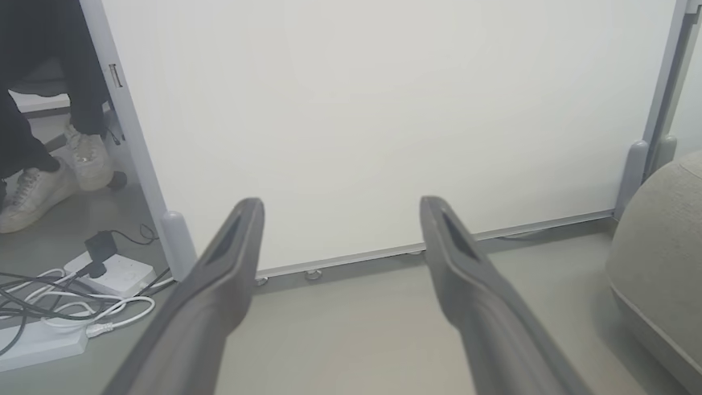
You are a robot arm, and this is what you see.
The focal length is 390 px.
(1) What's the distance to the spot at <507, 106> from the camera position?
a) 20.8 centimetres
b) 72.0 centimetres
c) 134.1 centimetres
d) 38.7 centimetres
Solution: b) 72.0 centimetres
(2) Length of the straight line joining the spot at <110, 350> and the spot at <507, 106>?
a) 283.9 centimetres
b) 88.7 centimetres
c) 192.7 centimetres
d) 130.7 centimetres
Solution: b) 88.7 centimetres
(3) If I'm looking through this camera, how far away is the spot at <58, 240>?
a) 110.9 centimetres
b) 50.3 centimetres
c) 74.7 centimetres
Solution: a) 110.9 centimetres
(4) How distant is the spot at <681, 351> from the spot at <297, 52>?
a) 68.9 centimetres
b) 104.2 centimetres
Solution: a) 68.9 centimetres
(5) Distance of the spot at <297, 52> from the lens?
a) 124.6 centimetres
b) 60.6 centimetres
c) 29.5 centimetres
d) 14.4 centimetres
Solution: b) 60.6 centimetres
